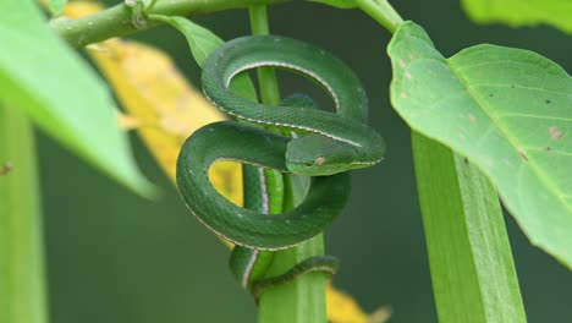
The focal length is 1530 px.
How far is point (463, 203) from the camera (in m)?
0.570
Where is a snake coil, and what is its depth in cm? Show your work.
Position in the image: (278, 151)
Endpoints: (251, 288), (297, 40)
Size in pixels = sqrt((297 - 251)^2 + (288 - 40)^2) = 252 px
Actual size: about 10.4 cm
Distance = focal length * actual size / size in pixels = 1530 * 10.4 / 252 = 63.1 cm
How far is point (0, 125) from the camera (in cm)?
70.1
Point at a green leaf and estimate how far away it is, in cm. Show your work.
Position in the image: (204, 49)
Endpoints: (150, 15), (257, 99)
Size in pixels = sqrt((257 - 150)^2 + (99 - 15)^2) = 136 px
Actual size: about 5.4 cm
Distance = focal length * actual size / size in pixels = 1530 * 5.4 / 136 = 60.8 cm
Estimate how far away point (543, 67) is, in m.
0.549
